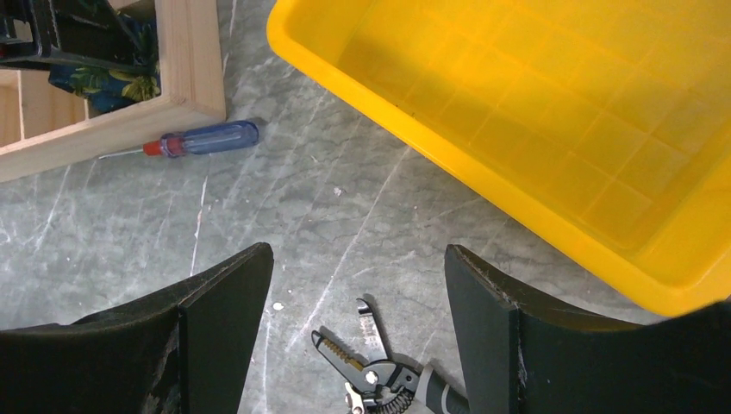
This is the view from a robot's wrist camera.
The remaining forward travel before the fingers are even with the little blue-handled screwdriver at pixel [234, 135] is fourteen centimetres.
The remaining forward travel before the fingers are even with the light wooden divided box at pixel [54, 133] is thirteen centimetres.
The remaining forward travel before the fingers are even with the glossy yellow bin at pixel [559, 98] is ten centimetres.
